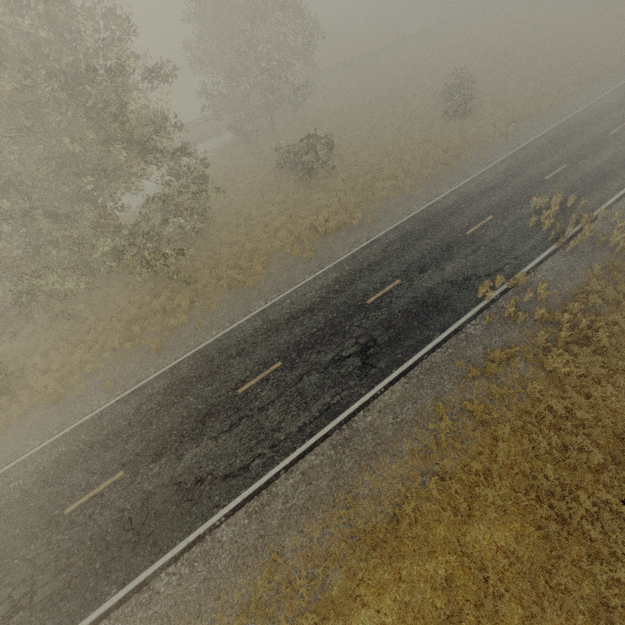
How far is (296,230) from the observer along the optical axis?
20.7 metres

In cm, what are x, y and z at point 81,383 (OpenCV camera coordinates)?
(-1156, 354, 1564)

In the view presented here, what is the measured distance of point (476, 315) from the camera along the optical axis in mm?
14305

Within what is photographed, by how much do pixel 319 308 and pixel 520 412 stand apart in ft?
30.7

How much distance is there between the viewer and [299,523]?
409 inches

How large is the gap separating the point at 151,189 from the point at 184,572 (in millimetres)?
29757

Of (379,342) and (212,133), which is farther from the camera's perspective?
(212,133)

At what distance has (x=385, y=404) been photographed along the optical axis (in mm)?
12445

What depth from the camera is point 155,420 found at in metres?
13.4

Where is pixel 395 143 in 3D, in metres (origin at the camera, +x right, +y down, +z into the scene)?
(7.01, -14.38, 26.53)

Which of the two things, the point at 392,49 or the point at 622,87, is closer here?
the point at 622,87

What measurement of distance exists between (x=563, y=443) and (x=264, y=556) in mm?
10724

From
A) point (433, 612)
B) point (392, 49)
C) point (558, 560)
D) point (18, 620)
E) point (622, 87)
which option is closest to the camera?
point (433, 612)

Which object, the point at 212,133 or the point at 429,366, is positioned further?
the point at 212,133

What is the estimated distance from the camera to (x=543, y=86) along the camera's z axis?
92.9 feet

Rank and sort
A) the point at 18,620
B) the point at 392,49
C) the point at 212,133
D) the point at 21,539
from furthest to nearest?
the point at 392,49 > the point at 212,133 > the point at 21,539 > the point at 18,620
